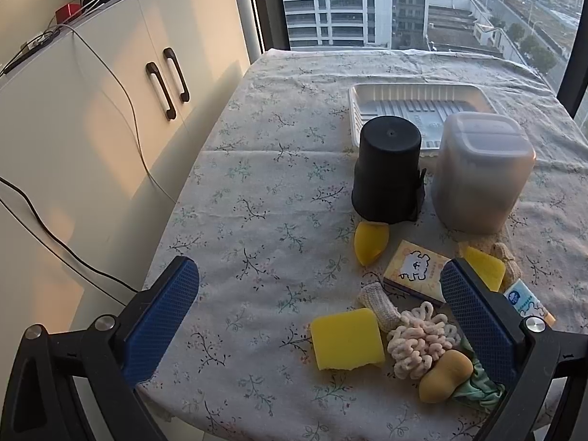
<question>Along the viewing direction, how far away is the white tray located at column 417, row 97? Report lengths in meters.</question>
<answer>0.548 meters</answer>
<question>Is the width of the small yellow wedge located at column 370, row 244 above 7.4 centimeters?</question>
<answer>no</answer>
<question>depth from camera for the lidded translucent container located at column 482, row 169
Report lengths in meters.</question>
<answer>0.278 meters</answer>
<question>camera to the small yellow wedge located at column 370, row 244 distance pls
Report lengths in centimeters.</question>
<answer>32.1 centimeters</answer>
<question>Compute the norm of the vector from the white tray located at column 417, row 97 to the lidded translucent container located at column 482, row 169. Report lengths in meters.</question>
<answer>0.309 meters</answer>
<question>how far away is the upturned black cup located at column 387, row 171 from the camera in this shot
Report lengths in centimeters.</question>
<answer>31.6 centimeters</answer>
